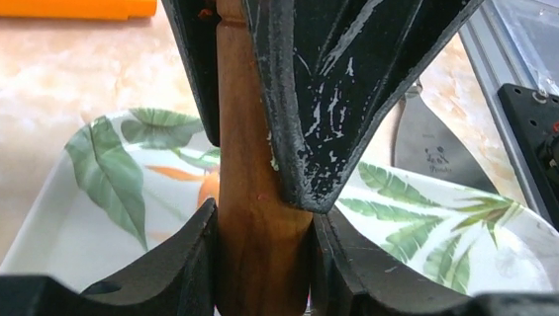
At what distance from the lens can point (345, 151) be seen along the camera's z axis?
0.103 meters

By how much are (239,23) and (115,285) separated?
5.9 centimetres

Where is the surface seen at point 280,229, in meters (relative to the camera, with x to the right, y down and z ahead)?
(0.000, 0.019, 0.111)

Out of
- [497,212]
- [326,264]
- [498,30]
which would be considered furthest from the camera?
[498,30]

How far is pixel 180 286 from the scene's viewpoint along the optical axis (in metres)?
0.075

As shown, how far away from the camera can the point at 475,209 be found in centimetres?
29.1

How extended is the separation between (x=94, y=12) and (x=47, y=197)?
0.490ft

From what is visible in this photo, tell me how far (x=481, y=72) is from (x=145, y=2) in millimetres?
315

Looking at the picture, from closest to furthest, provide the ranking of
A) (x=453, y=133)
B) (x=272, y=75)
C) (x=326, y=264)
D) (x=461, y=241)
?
(x=272, y=75), (x=326, y=264), (x=461, y=241), (x=453, y=133)

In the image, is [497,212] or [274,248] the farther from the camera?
[497,212]

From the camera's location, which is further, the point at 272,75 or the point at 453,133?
the point at 453,133

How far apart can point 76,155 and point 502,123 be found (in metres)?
0.335

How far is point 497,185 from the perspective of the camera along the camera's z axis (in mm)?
321

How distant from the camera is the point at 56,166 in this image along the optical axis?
208 mm

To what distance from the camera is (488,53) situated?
44.2cm

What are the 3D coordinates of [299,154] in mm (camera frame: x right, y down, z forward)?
(4, -1, 95)

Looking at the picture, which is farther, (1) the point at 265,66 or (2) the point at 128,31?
(2) the point at 128,31

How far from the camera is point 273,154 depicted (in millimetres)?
99

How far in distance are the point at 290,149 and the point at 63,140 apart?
189mm

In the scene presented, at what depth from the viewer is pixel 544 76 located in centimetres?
44.1

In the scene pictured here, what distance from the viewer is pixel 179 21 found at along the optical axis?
0.110 meters

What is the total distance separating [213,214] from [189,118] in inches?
5.28

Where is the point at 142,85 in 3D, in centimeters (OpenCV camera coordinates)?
(-9.0, -4.8, 28.0)
